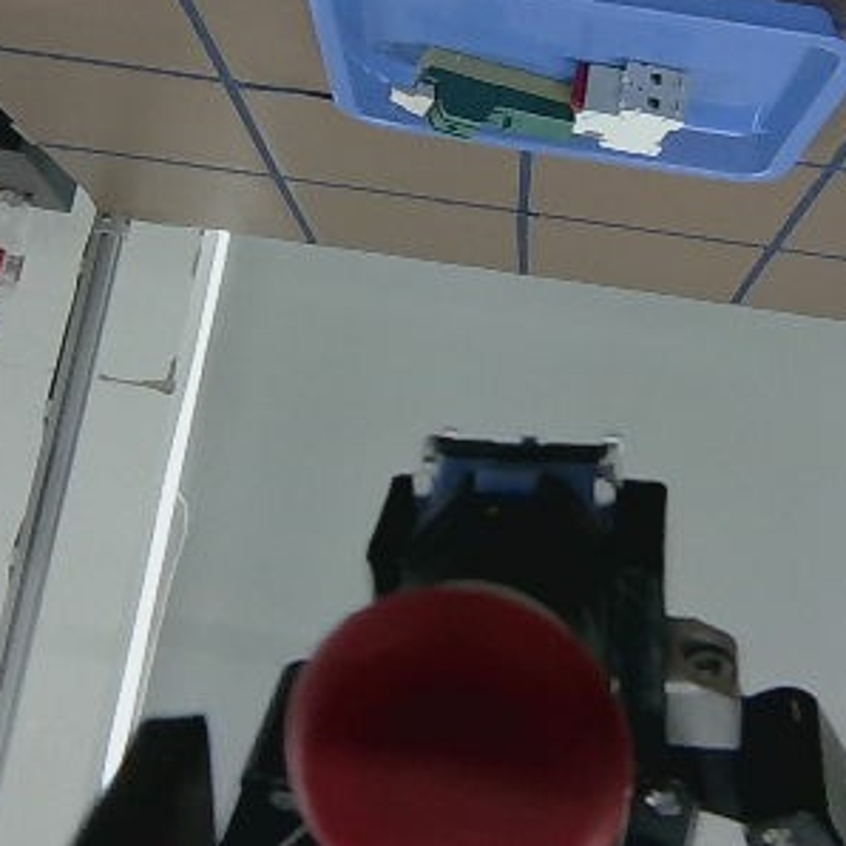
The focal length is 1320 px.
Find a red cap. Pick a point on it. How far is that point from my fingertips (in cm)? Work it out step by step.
Where the fingertips would meet: pixel (605, 736), depth ≈ 16.0 cm
Red cap: pixel (461, 765), depth ≈ 15.2 cm
Ahead = object depth − fingertip depth = 15.2 − 16.0 = -0.8 cm
Right of the fingertips ≈ -1.7 cm
Down from the fingertips ≈ 0.0 cm
Straight-line distance = √(ahead² + right² + down²) = √((-0.8)² + (-1.7)² + 0.0²) = 1.9 cm
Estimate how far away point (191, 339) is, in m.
2.63
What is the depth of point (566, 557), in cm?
19.1
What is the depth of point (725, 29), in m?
0.81
